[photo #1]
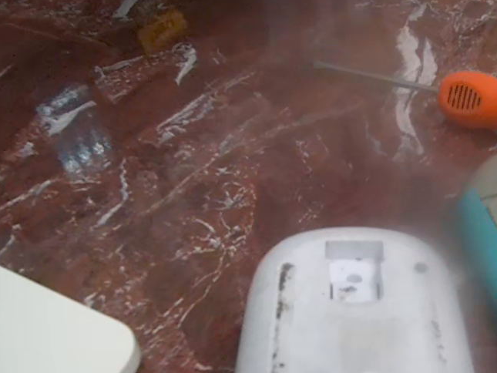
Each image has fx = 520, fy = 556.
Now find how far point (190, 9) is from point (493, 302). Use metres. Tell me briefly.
Best guess: 0.248 meters.

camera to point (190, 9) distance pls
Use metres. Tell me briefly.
Maybe 0.328 meters.

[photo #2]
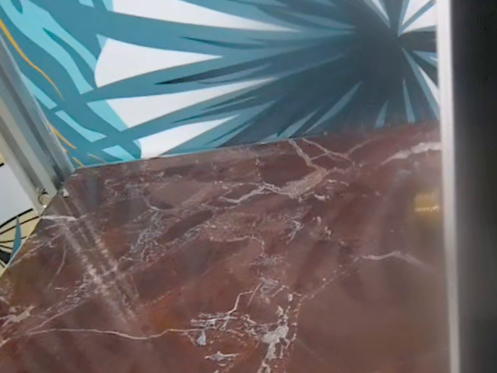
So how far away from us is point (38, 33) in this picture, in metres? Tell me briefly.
Close to 0.475 meters.

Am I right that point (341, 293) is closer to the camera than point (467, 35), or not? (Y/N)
N

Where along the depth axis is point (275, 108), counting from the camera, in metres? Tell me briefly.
Around 0.458 meters.

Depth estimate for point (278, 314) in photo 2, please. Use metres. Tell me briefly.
0.275 meters.

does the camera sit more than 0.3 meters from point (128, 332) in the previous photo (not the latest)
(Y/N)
N

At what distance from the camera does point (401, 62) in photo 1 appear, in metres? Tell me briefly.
The depth is 0.247 meters.

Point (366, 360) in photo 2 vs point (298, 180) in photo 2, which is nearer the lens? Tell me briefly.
point (366, 360) in photo 2

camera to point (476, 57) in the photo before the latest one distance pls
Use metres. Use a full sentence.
Point (476, 57) in the photo before the latest one sits about 0.239 meters away.

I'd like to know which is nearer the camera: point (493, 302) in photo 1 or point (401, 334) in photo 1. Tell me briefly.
Point (401, 334) in photo 1 is closer.

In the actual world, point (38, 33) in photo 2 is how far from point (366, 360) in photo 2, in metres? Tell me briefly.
They're about 0.369 meters apart.

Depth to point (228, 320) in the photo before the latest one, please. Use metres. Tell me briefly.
It's roughly 0.151 meters from the lens.

